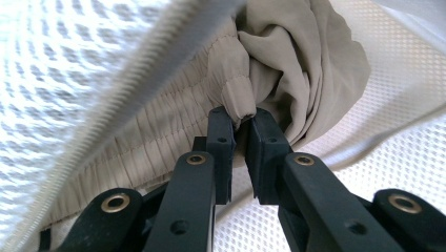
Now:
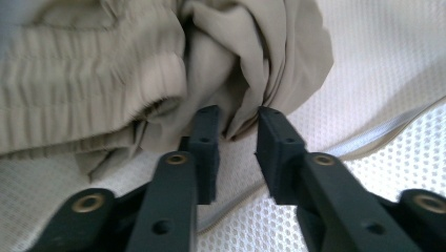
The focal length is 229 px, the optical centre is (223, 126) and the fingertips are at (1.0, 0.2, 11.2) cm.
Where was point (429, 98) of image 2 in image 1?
[396, 124]
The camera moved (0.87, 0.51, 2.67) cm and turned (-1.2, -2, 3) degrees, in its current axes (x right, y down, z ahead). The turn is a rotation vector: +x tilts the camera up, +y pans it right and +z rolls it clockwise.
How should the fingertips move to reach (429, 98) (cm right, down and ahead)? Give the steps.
In image 1: (396, 124)
Lens distortion: small
Corrected for the turn = (396, 124) rotated by (1.2, 2, -3) degrees = (409, 110)
Shift in x = 409 - 429 = -20 px
Pixels from centre = 409 - 223 = 186 px
Depth = (focal length * move right - pixels from centre * move ahead) / shift = (229 * 0.87 - 186 * 2.67) / (-20) = (199.23 - 496.62) / (-20) = -297.39 / (-20) = 14.9 cm
Right of the camera ~ 13.6 cm
Down from the camera ~ -1.9 cm
From the fingertips = (right, down, depth) - fingertips = (13.6, -1.9, 14.9) - (1.0, 0.2, 11.2) = (12.6, -2.1, 3.7) cm
Between the fingers? no
